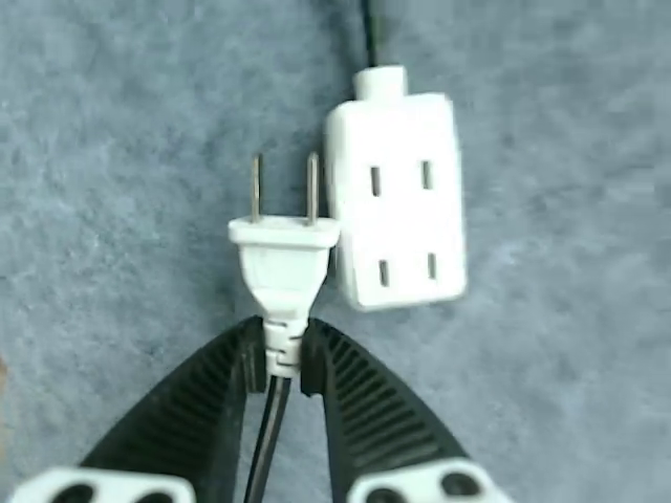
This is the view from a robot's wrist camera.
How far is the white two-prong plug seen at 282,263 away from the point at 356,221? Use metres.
0.023 metres
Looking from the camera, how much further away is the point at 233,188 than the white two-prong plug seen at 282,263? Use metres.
0.031 metres
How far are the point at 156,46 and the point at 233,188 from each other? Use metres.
0.047 metres
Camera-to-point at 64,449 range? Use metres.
0.159 metres
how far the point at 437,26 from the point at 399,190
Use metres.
0.055 metres
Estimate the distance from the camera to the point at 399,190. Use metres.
0.125 metres
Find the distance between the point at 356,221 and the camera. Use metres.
0.125 metres
